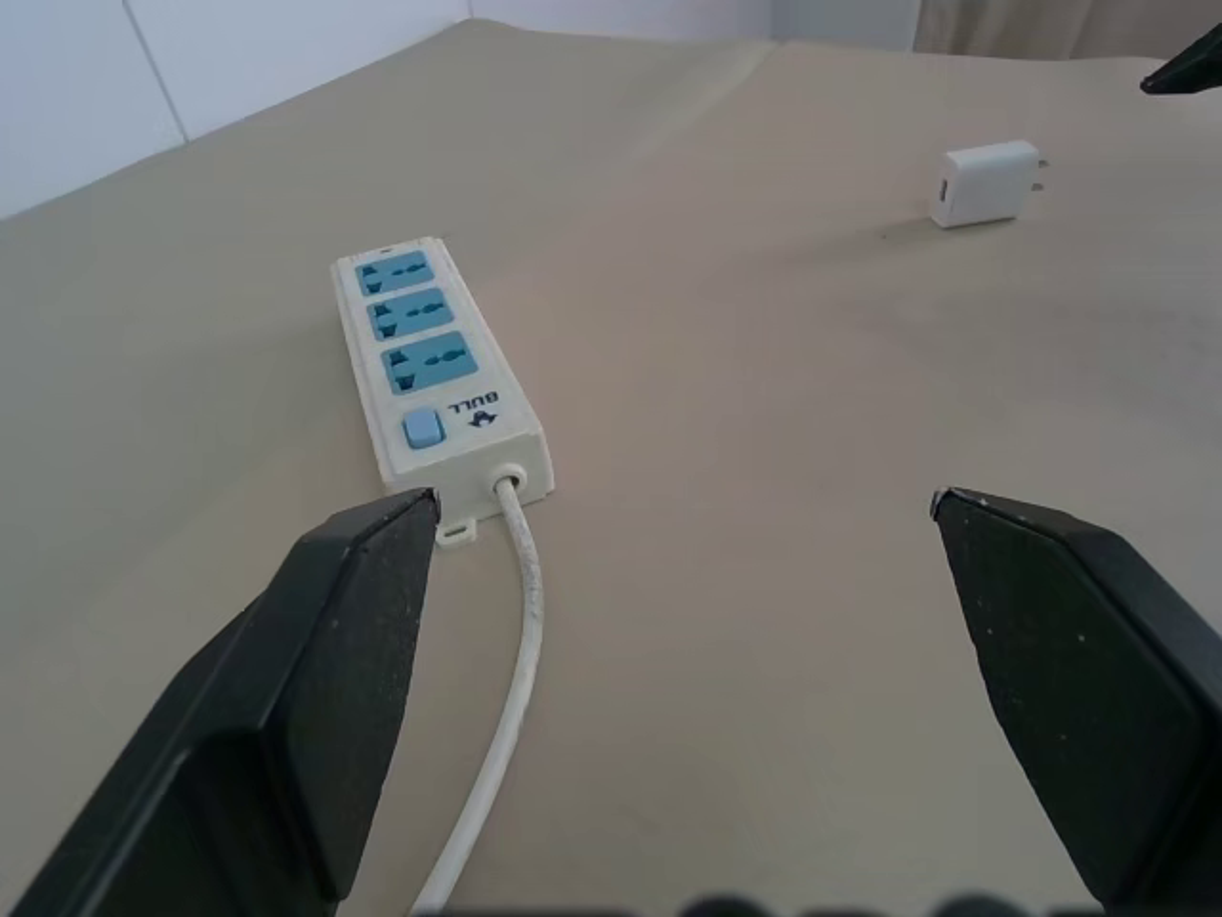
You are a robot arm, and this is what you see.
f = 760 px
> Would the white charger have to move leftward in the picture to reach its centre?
yes
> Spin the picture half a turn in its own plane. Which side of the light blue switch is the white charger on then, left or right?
left
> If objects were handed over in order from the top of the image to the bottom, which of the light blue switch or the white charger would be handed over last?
the light blue switch
